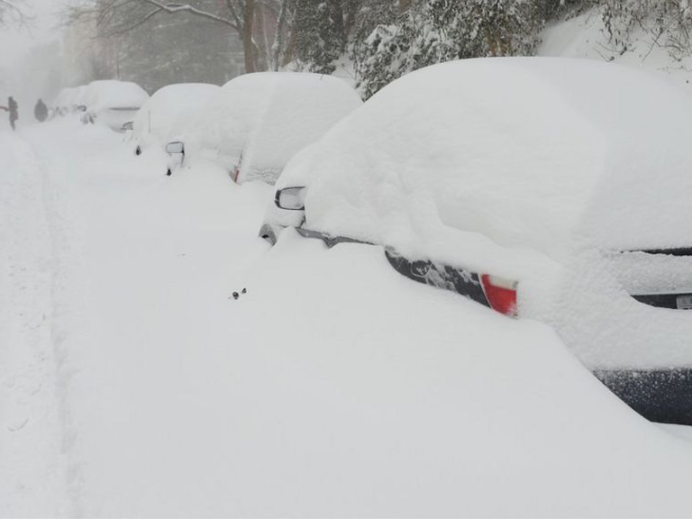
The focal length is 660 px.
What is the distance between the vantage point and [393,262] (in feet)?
10.6

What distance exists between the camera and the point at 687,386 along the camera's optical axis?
228 centimetres

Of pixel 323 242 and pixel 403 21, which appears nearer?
pixel 323 242

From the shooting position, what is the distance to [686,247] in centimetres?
232

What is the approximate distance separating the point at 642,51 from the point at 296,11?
482 inches

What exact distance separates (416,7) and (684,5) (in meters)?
5.30

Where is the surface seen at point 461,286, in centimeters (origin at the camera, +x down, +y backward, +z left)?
(12, -276, -49)

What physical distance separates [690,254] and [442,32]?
10244 millimetres

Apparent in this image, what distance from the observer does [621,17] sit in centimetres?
1073

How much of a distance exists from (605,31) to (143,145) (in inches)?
388

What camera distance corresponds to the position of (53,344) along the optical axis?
167 inches

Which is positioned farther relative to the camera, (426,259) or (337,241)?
(337,241)

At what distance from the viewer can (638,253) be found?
7.58 feet

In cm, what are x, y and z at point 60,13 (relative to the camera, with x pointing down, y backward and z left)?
(-712, -1959, 821)

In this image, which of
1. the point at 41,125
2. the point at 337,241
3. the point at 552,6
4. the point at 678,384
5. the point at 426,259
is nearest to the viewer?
the point at 678,384

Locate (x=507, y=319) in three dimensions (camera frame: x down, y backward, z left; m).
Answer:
(0.23, -2.50, -0.62)

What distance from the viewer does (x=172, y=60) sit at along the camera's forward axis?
124 feet

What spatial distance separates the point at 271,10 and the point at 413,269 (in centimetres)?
2158

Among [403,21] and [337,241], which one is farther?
[403,21]

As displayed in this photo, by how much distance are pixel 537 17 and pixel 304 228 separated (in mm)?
10024

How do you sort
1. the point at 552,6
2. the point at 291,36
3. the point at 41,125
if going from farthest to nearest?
the point at 41,125, the point at 291,36, the point at 552,6

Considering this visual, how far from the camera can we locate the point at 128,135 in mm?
18849

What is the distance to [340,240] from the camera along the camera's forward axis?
382 centimetres
